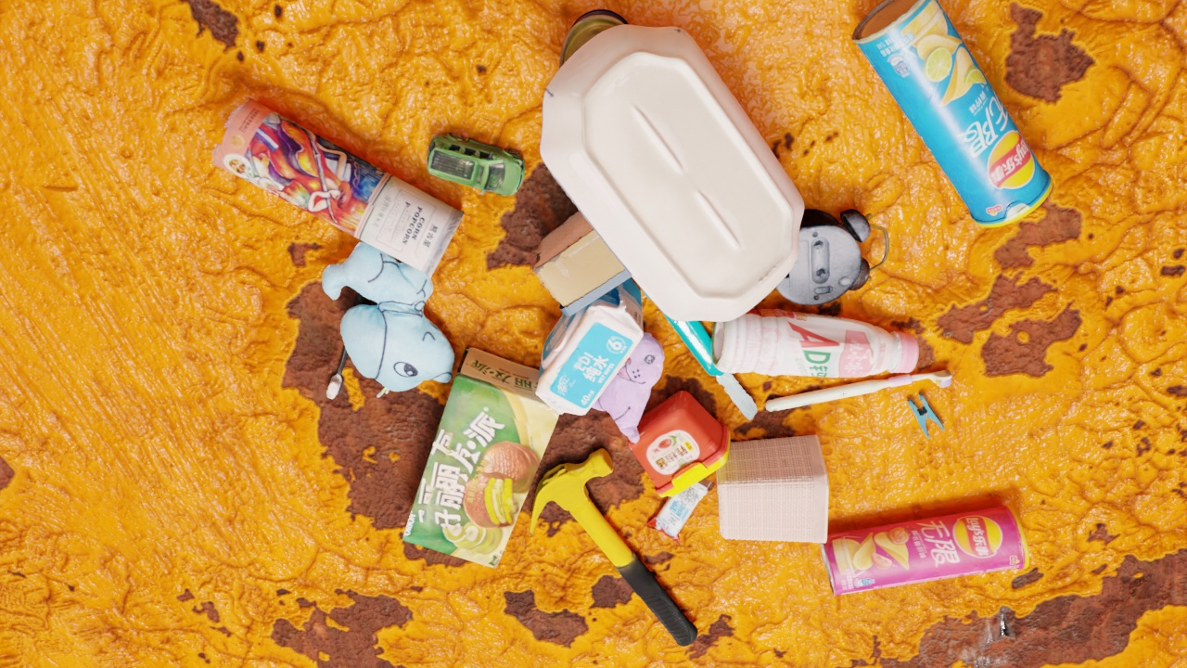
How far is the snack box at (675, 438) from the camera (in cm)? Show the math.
Opposite edges: (648, 475), (726, 426)
Physical size across the view ≈ 9.7 cm
Size in the image = √((726 − 648)² + (475 − 426)²) = 92 px
Focal length ≈ 850 px
Depth = focal length × physical size ÷ size in the image = 850 × 9.7 ÷ 92 = 89.6 cm
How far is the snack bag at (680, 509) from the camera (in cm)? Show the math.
Opposite edges: (707, 479), (669, 536)
Physical size across the view ≈ 7.8 cm
Size in the image = √((707 − 669)² + (536 − 479)²) = 69 px
Depth = focal length × physical size ÷ size in the image = 850 × 7.8 ÷ 69 = 96.1 cm
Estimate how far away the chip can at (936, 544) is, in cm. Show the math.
Opposite edges: (825, 563), (1022, 534)
Physical size across the view ≈ 22.4 cm
Size in the image = √((1022 − 825)² + (563 − 534)²) = 199 px
Depth = focal length × physical size ÷ size in the image = 850 × 22.4 ÷ 199 = 95.7 cm
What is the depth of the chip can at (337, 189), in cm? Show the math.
Opposite edges: (224, 125), (449, 242)
Physical size across the view ≈ 23.2 cm
Size in the image = √((449 − 224)² + (242 − 125)²) = 254 px
Depth = focal length × physical size ÷ size in the image = 850 × 23.2 ÷ 254 = 77.6 cm
